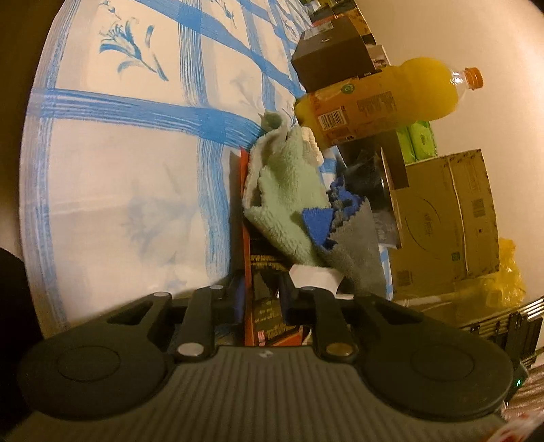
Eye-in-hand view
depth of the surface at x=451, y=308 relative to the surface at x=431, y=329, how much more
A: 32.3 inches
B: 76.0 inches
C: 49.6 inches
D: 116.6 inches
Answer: A: 32.3 inches
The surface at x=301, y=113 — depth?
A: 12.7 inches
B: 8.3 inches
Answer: A: 12.7 inches
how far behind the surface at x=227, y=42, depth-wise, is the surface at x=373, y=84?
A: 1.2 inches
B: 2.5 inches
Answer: B: 2.5 inches
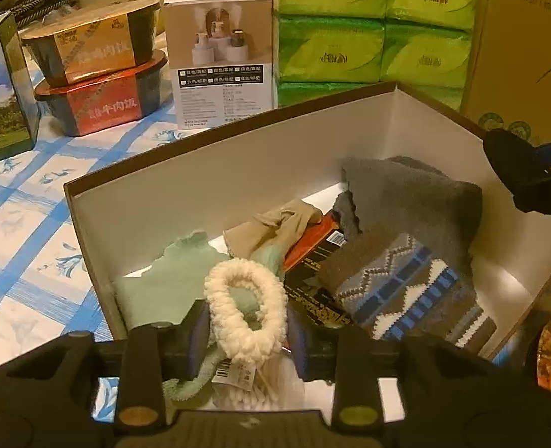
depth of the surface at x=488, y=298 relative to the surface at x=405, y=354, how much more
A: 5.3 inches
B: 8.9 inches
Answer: B: 8.9 inches
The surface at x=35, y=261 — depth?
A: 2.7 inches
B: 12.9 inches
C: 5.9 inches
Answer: B: 12.9 inches
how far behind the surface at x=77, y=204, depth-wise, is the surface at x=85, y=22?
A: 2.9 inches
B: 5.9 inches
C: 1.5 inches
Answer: B: 5.9 inches
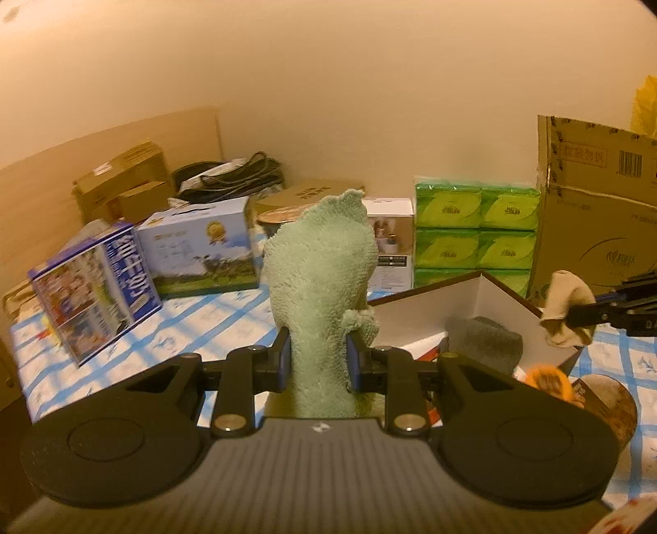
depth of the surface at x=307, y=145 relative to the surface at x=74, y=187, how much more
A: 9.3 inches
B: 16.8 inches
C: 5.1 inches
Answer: B: 16.8 inches
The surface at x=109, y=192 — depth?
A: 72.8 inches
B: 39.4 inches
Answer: B: 39.4 inches
